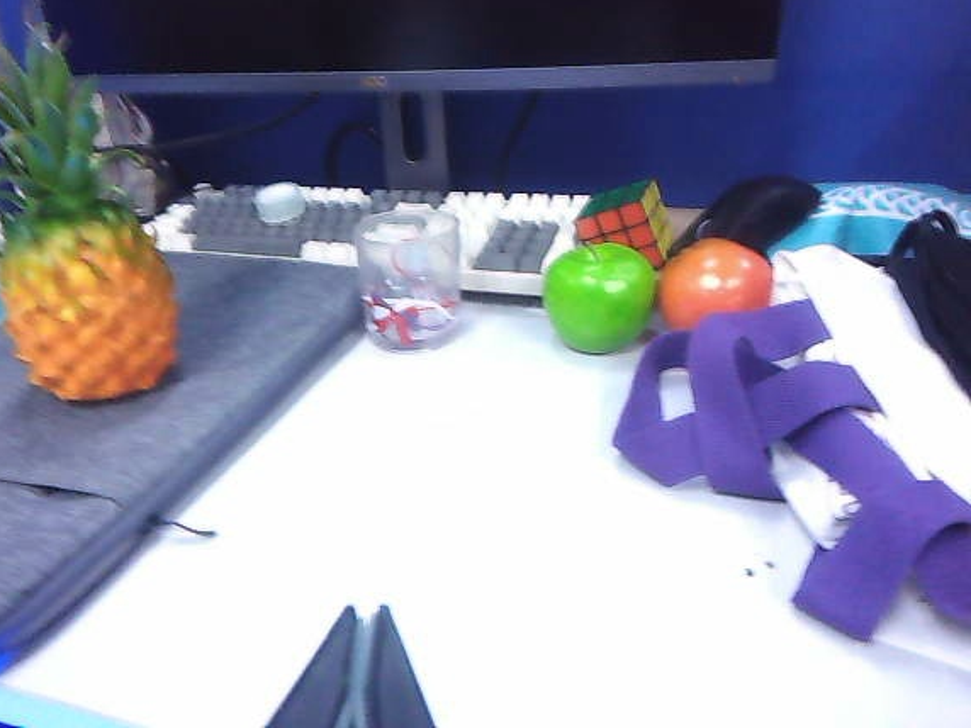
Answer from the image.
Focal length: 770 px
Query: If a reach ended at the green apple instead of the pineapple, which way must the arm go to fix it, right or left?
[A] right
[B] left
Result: [B] left
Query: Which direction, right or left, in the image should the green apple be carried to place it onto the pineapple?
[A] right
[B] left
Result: [B] left
